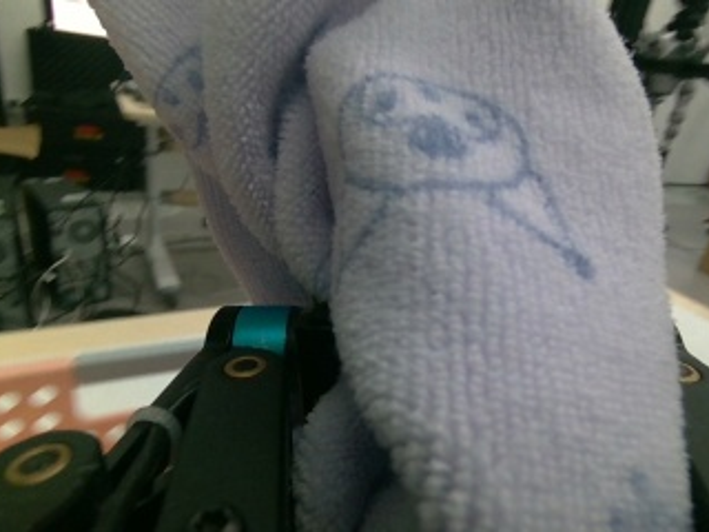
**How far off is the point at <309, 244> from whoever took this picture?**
0.080m

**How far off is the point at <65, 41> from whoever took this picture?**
2.228m

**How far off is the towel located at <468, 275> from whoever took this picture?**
0.053m

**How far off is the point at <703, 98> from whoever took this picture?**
3.888m

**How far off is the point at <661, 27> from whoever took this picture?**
1.230m

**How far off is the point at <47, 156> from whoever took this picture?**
2.277m

